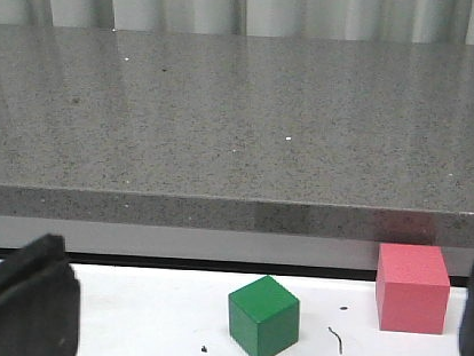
**Question:** Does a tool sliding straight from the red block seen at (413, 284) to the green cube seen at (263, 308) move toward the image's right edge?
[A] yes [B] no
**Answer:** [B]

**Question:** Hooking the red block seen at (413, 284) and towing it leftward across the picture would take it which way, away from the centre or toward the centre?
[A] toward the centre [B] away from the centre
**Answer:** [A]

